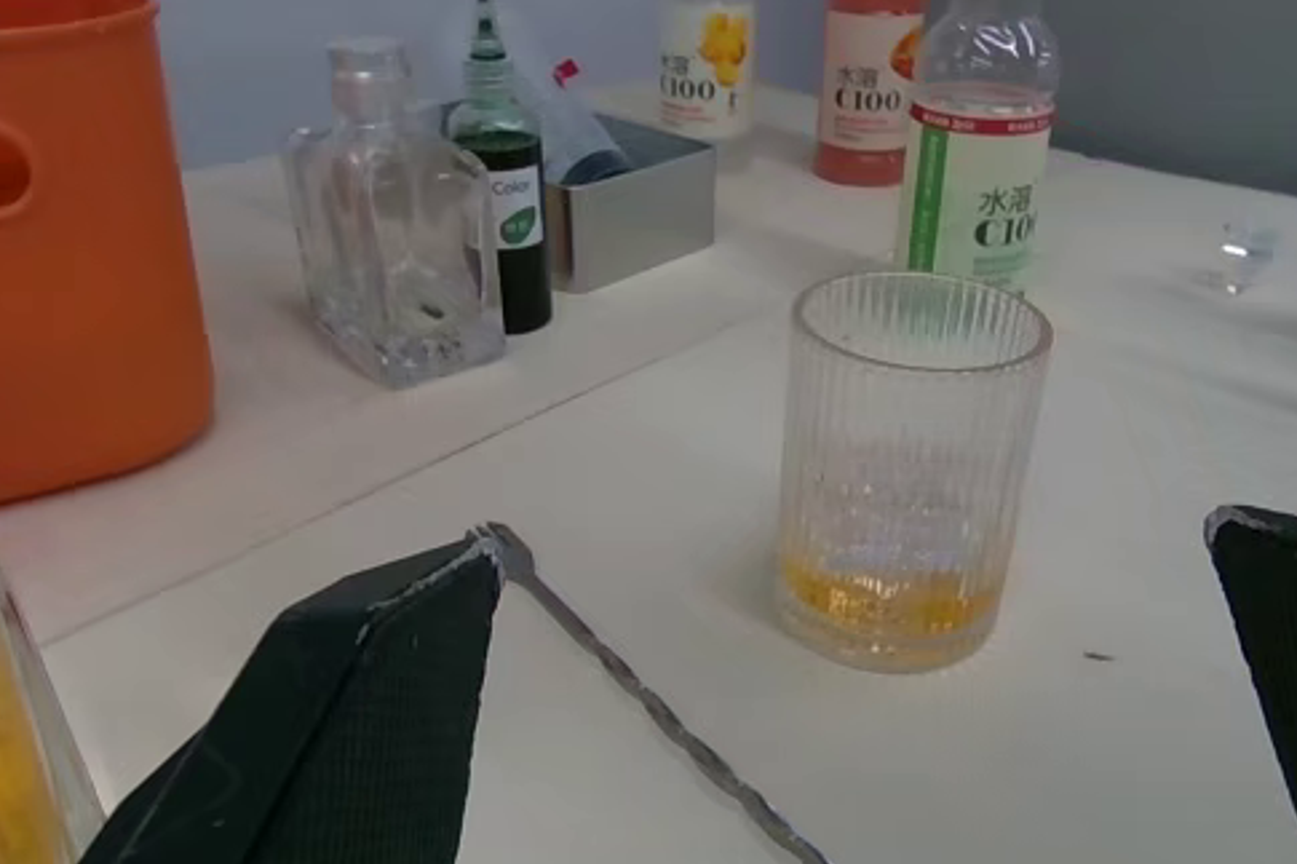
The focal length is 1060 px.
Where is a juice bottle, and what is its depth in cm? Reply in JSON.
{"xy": [875, 20], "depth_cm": 63.7}
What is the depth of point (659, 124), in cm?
75.3
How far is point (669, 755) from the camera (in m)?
0.270
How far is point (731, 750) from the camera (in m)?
0.272
